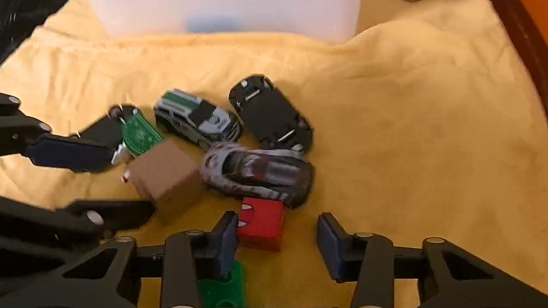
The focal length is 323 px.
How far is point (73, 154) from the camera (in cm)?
14.9
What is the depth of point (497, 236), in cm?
14.3
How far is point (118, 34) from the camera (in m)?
0.261
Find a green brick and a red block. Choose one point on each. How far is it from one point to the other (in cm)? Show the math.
Green brick: at (224, 289), depth ≈ 12.3 cm
Red block: at (261, 224), depth ≈ 14.7 cm
Difference in the image plane ≈ 2.7 cm
Depth difference = 14.7 - 12.3 = 2.4 cm
Total distance = sqrt(difference in the image plane^2 + depth difference^2) = sqrt(2.7^2 + 2.4^2) = 3.6 cm
